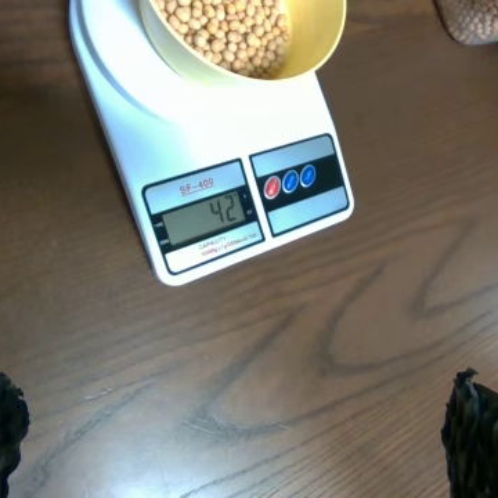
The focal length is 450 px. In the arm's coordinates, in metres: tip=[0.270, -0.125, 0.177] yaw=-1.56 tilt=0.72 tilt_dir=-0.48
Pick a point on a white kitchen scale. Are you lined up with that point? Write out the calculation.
White kitchen scale: at (227, 154)
Going straight down, the gripper lands at: (116, 352)
Gap right in the image ≈ 0.057 m
Gap up in the image ≈ 0.122 m
Image right, in the arm's axes = (cos(yaw), sin(yaw)) = (cos(-1.56), sin(-1.56)) = (0.011, -1.000)
Image up, in the arm's axes = (-sin(yaw), cos(yaw)) = (1.000, 0.011)
Move = gap right * image right + gap up * image up = 0.057 * (0.011, -1.000) + 0.122 * (1.000, 0.011) = (0.123, -0.056) m
New position = tip + move = (0.270, -0.125) + (0.123, -0.056) = (0.393, -0.181) m
Distance to move = sqrt(0.123^2 + (-0.056)^2) = 0.135 m
Lined up (within 0.02 m)? 0.135 >= 0.02, so no
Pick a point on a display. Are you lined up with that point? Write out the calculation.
Display: at (215, 213)
Going straight down, the gripper lands at: (116, 352)
Gap right in the image ≈ 0.052 m
Gap up in the image ≈ 0.084 m
Image right, in the arm's axes = (cos(yaw), sin(yaw)) = (cos(-1.56), sin(-1.56)) = (0.011, -1.000)
Image up, in the arm's axes = (-sin(yaw), cos(yaw)) = (1.000, 0.011)
Move = gap right * image right + gap up * image up = 0.052 * (0.011, -1.000) + 0.084 * (1.000, 0.011) = (0.085, -0.051) m
New position = tip + move = (0.270, -0.125) + (0.085, -0.051) = (0.355, -0.176) m
Distance to move = sqrt(0.085^2 + (-0.051)^2) = 0.099 m
Lined up (within 0.02 m)? 0.099 >= 0.02, so no
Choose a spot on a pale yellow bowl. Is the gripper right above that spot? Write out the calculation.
Pale yellow bowl: at (307, 57)
Going straight down, the gripper lands at: (116, 352)
Gap right in the image ≈ 0.089 m
Gap up in the image ≈ 0.170 m
Image right, in the arm's axes = (cos(yaw), sin(yaw)) = (cos(-1.56), sin(-1.56)) = (0.011, -1.000)
Image up, in the arm's axes = (-sin(yaw), cos(yaw)) = (1.000, 0.011)
Move = gap right * image right + gap up * image up = 0.089 * (0.011, -1.000) + 0.170 * (1.000, 0.011) = (0.171, -0.087) m
New position = tip + move = (0.270, -0.125) + (0.171, -0.087) = (0.441, -0.212) m
Distance to move = sqrt(0.171^2 + (-0.087)^2) = 0.192 m
Lined up (within 0.02 m)? 0.192 >= 0.02, so no
